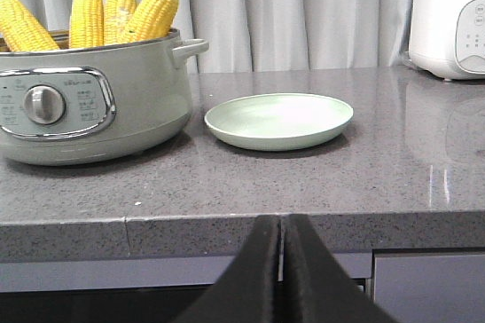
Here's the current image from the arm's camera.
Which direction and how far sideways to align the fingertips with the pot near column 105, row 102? 18.5 cm left.
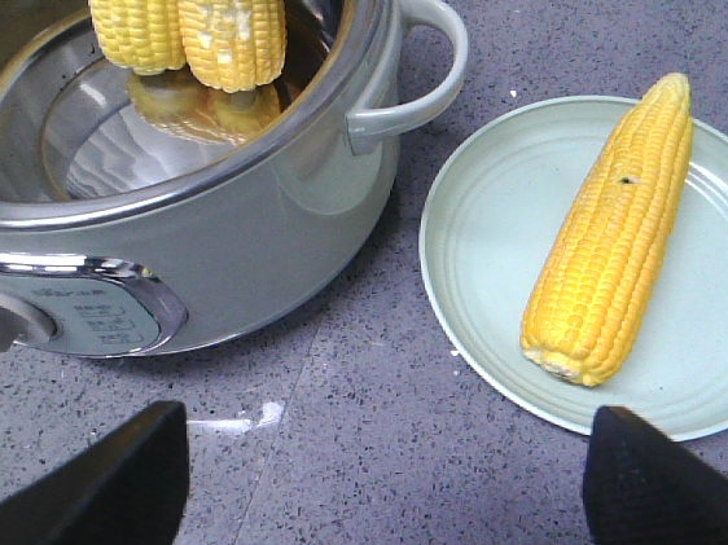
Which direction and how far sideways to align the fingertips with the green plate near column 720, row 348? 16.2 cm right.
